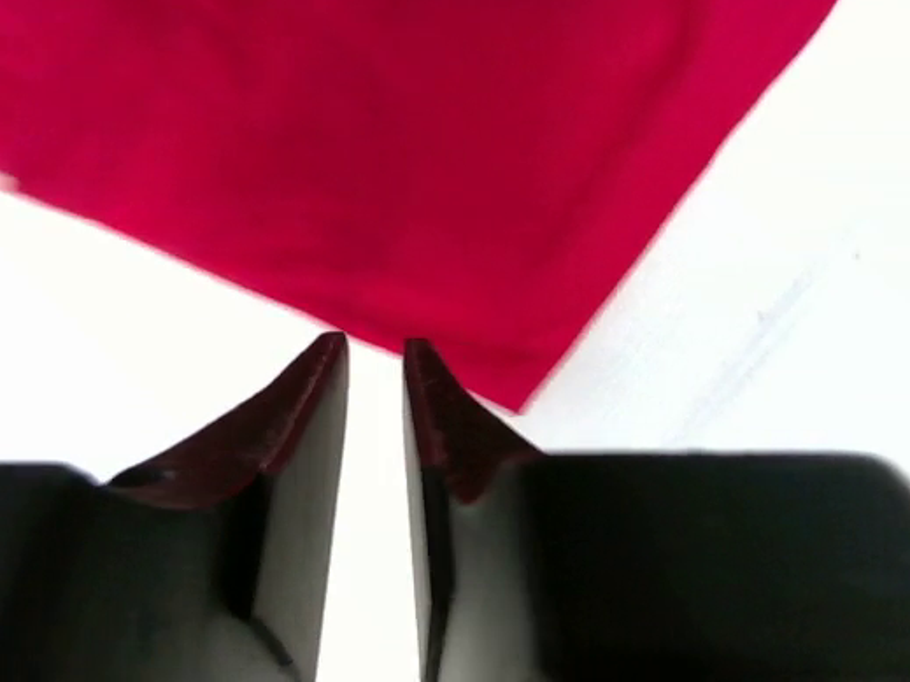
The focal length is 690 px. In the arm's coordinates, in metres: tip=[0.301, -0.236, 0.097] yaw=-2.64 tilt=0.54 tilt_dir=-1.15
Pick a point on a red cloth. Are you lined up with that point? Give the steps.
Red cloth: pixel (404, 85)
Going straight down, the gripper lands at: (372, 255)
Error right in the picture ~ 0.009 m
Error up in the picture ~ 0.051 m
Picture right, in the arm's axes = (cos(yaw), sin(yaw)) = (cos(-2.64), sin(-2.64)) = (-0.877, -0.481)
Picture up, in the arm's axes = (-sin(yaw), cos(yaw)) = (0.481, -0.877)
Move = error right * picture right + error up * picture up = 0.009 * (-0.877, -0.481) + 0.051 * (0.481, -0.877) = (0.017, -0.049) m
Goal = tip + move = (0.301, -0.236) + (0.017, -0.049) = (0.318, -0.285) m
Distance to move = sqrt(0.017**2 + (-0.049)**2) = 0.052 m
Lined up (within 0.02 m)? 0.052 >= 0.02, so no
